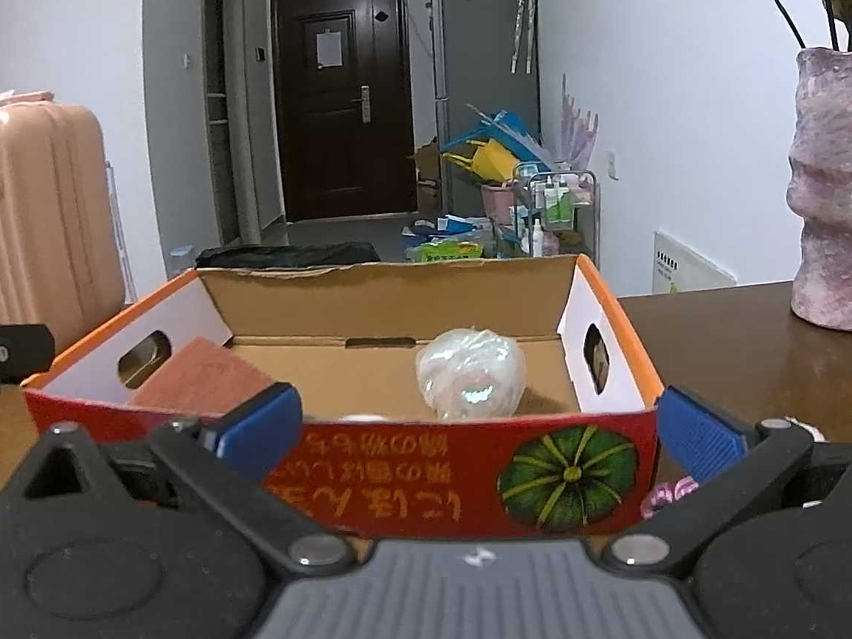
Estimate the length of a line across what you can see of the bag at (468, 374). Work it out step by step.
True size ≈ 6.3 cm
Endpoints: (416, 374), (526, 374)
Size in pixels = 526 − 416 = 110 px
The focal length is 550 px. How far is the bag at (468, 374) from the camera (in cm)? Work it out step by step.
Distance from the camera = focal length × true size / size in pixels = 550 × 6.3 / 110 = 31.5 cm
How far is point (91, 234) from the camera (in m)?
0.409
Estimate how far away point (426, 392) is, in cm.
30.4
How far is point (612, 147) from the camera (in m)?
1.773
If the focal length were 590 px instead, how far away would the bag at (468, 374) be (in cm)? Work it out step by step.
Distance from the camera = focal length × true size / size in pixels = 590 × 6.3 / 110 = 33.8 cm
